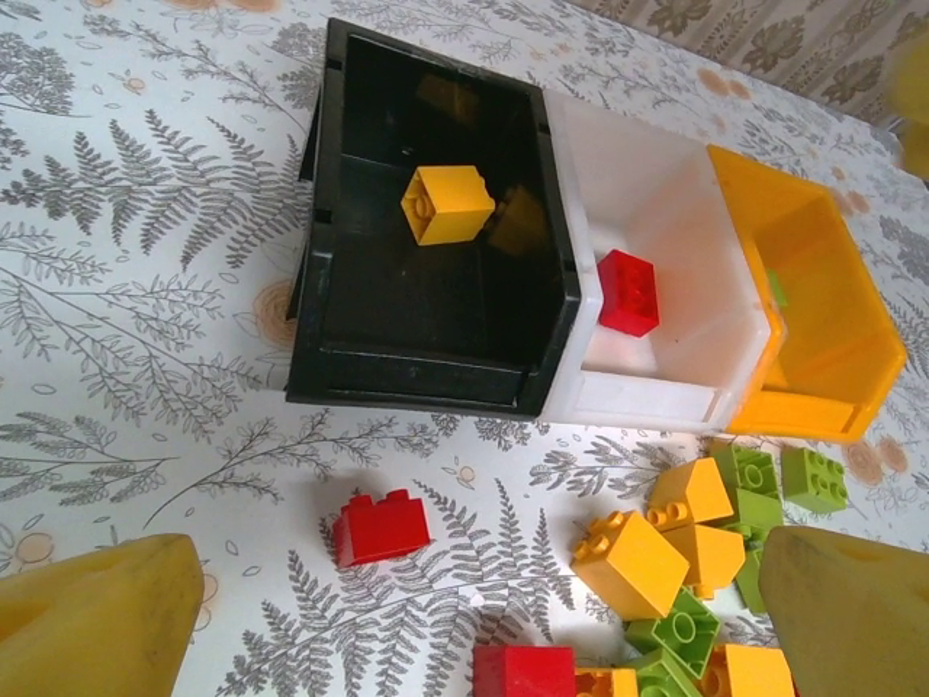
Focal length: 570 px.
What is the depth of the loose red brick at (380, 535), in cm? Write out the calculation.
Real size ≈ 2.3 cm
Edge pixels: (374, 499), (385, 559)
Size in pixels = √((385 - 374)² + (559 - 499)²) = 61 px
Depth = focal length × real size / size in pixels = 570 × 2.3 / 61 = 21.5 cm
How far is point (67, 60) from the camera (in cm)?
29.5
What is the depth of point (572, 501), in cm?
29.8
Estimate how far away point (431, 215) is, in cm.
31.8
